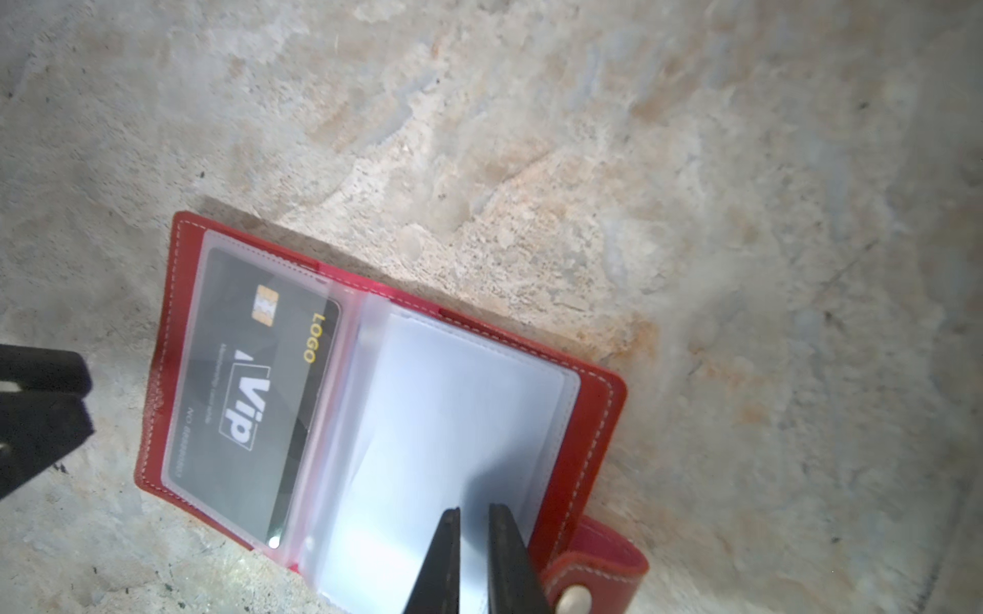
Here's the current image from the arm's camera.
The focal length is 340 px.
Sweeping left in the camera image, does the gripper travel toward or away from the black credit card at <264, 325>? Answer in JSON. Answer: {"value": "toward"}
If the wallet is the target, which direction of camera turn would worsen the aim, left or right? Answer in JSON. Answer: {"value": "right"}
